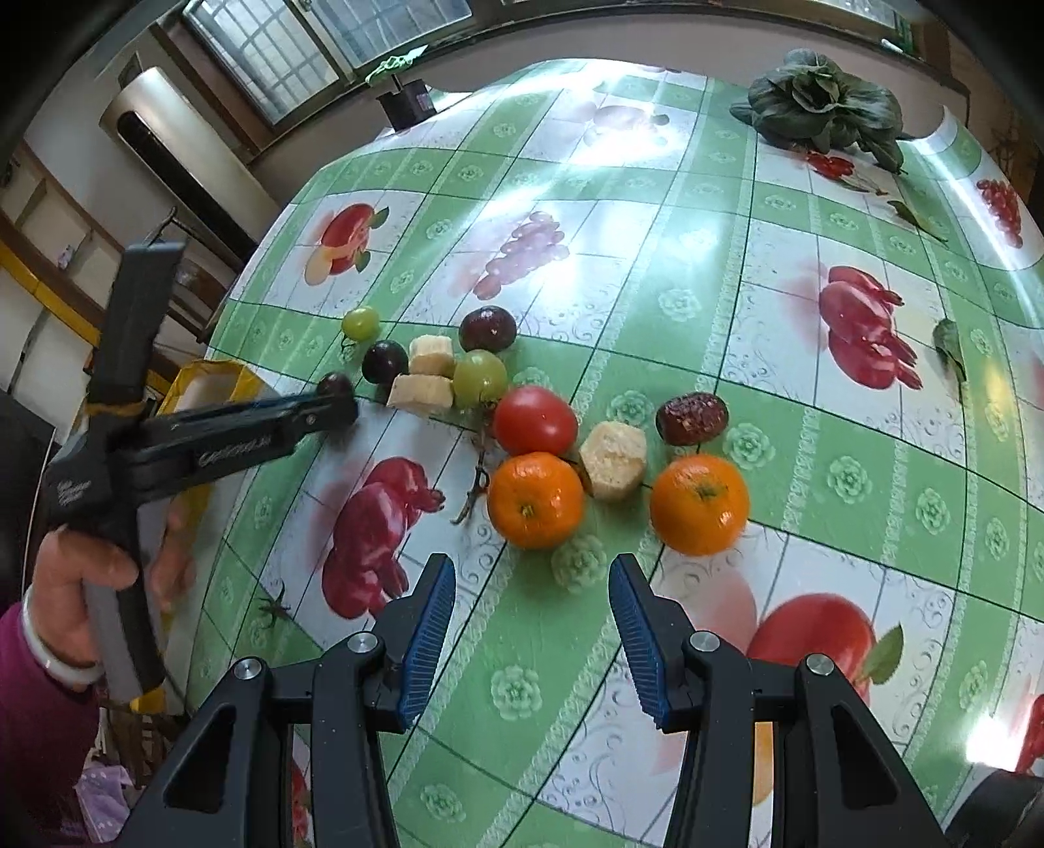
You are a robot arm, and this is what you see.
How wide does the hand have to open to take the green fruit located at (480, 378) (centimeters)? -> 2.5
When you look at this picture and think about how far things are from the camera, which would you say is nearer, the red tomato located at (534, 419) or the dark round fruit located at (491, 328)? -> red tomato
